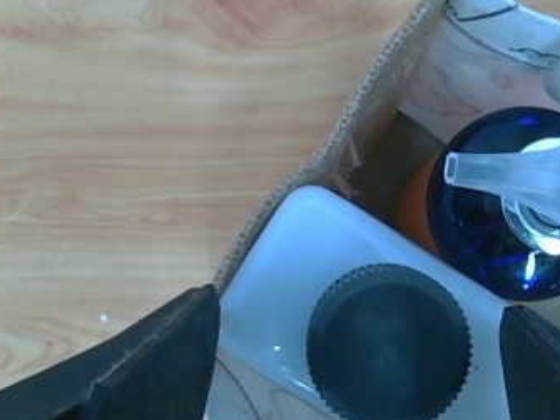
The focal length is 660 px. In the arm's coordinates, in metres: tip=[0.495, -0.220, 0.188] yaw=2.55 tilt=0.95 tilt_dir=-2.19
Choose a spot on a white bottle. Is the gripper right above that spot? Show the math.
White bottle: at (276, 291)
Spot straight below the gripper: (359, 313)
Offset right in the image ~ -0.019 m
Offset up in the image ~ 0.004 m
Image right, in the arm's axes = (cos(yaw), sin(yaw)) = (cos(2.55), sin(2.55)) = (-0.830, 0.558)
Image up, in the arm's axes = (-sin(yaw), cos(yaw)) = (-0.558, -0.830)
Move = offset right * image right + offset up * image up = -0.019 * (-0.830, 0.558) + 0.004 * (-0.558, -0.830) = (0.014, -0.014) m
Goal = tip + move = (0.495, -0.220) + (0.014, -0.014) = (0.509, -0.234) m
Length of the move = sqrt(0.014**2 + (-0.014)**2) = 0.01980 m
Lined up (within 0.02 m)? 0.01980 < 0.02, so yes
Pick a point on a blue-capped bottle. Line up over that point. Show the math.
Blue-capped bottle: at (529, 201)
Spot straight below the gripper: (359, 313)
Offset right in the image ~ 0.034 m
Offset up in the image ~ 0.024 m
Image right, in the arm's axes = (cos(yaw), sin(yaw)) = (cos(2.55), sin(2.55)) = (-0.830, 0.558)
Image up, in the arm's axes = (-sin(yaw), cos(yaw)) = (-0.558, -0.830)
Move = offset right * image right + offset up * image up = 0.034 * (-0.830, 0.558) + 0.024 * (-0.558, -0.830) = (-0.042, -0.001) m
Goal = tip + move = (0.495, -0.220) + (-0.042, -0.001) = (0.453, -0.221) m
Length of the move = sqrt((-0.042)**2 + (-0.001)**2) = 0.042 m
Lined up before moving (within 0.02 m)? 0.042 >= 0.02, so no
